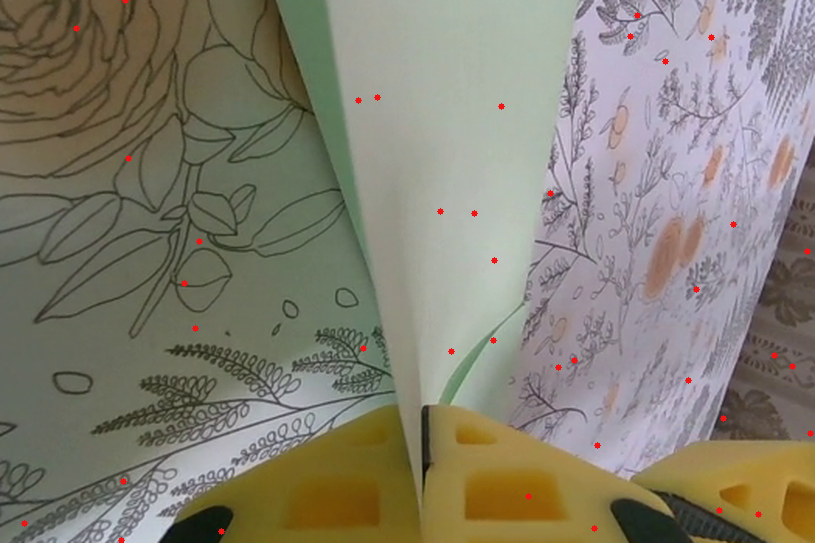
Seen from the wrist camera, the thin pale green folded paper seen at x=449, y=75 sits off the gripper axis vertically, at 0.046 m up.
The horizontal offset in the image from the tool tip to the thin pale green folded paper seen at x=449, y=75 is 0.005 m to the right.
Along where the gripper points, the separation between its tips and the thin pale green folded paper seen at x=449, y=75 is 0.042 m.
